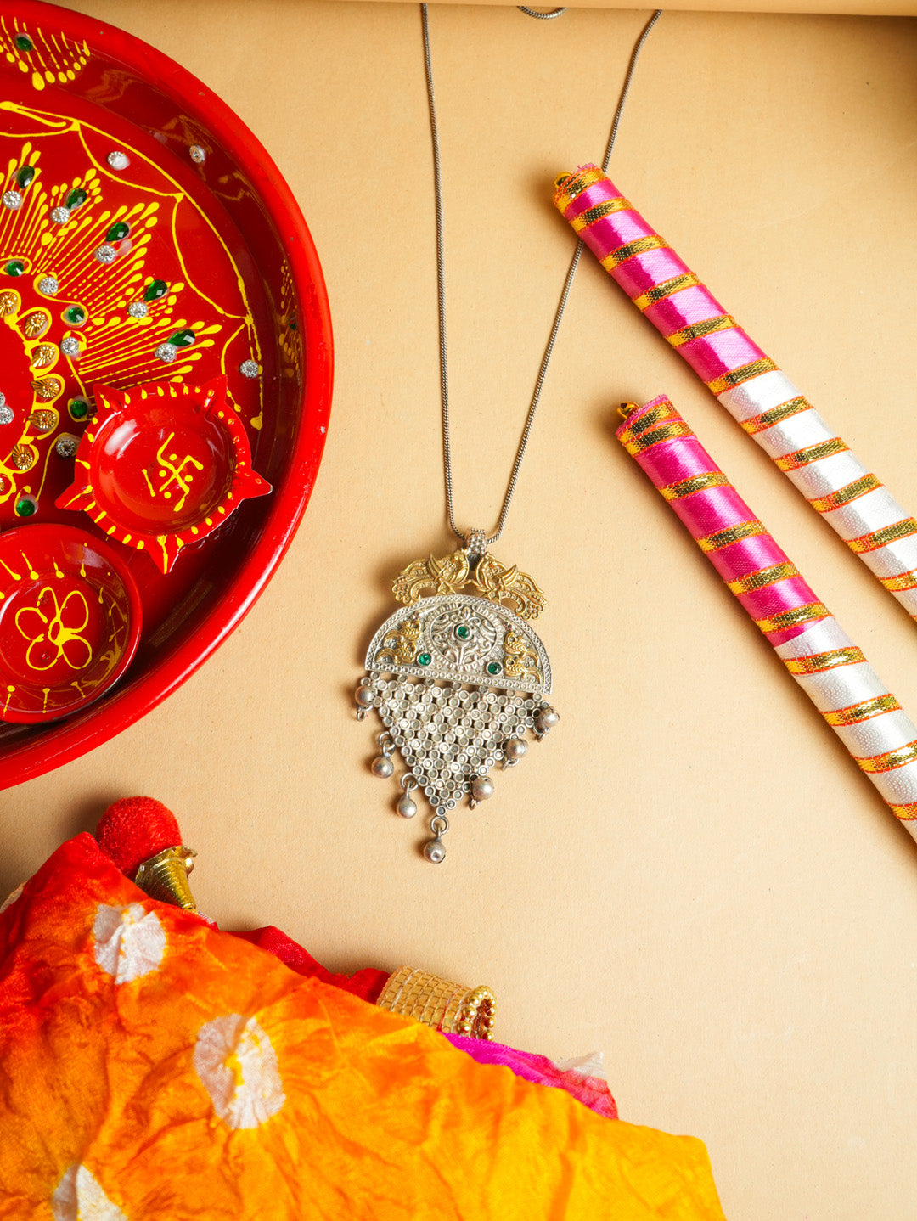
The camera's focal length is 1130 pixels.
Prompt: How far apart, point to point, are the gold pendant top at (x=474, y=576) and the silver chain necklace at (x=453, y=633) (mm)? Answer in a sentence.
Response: The silver chain necklace at (x=453, y=633) lies at a distance from the gold pendant top at (x=474, y=576) of about 23 millimetres.

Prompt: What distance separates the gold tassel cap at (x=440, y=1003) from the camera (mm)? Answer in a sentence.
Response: The distance from the camera to the gold tassel cap at (x=440, y=1003) comes out to 373 millimetres.

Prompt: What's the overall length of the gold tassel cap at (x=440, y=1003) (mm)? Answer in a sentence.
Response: The span of the gold tassel cap at (x=440, y=1003) along its longest direction is 38 millimetres.

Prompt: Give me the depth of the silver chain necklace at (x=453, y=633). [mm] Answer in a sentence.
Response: In this image, the depth of the silver chain necklace at (x=453, y=633) is roughly 409 millimetres.

